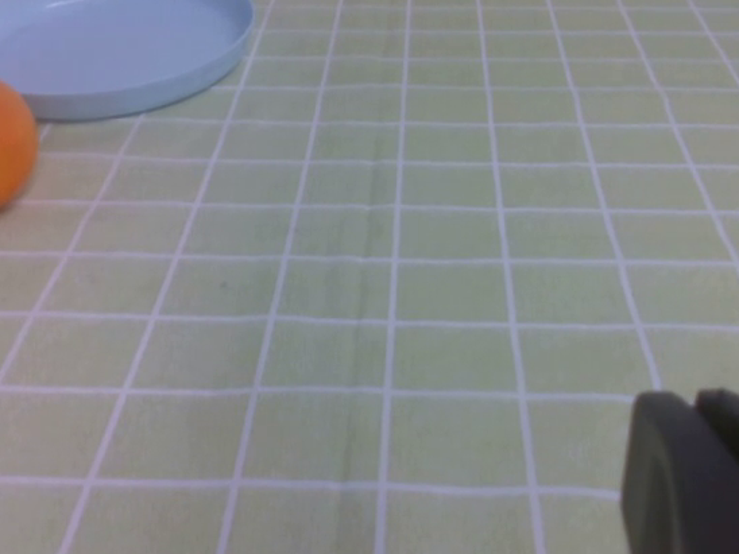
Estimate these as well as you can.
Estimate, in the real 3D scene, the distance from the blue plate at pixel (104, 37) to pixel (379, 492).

About 35.2 centimetres.

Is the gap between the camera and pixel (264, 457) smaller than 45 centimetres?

Yes.

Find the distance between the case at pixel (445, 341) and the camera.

Not in the image.

